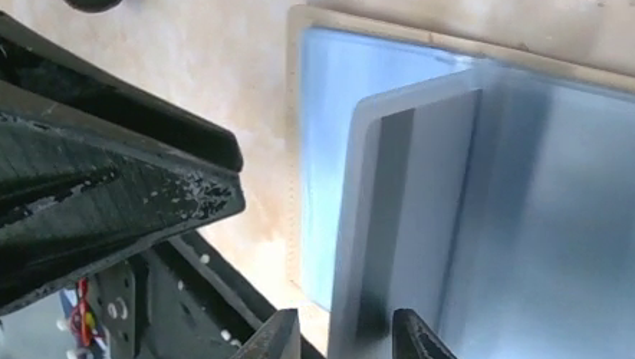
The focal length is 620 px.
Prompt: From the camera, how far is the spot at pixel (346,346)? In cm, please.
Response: 13

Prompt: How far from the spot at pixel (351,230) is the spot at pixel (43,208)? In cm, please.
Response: 9

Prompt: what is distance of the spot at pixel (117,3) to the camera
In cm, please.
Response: 31

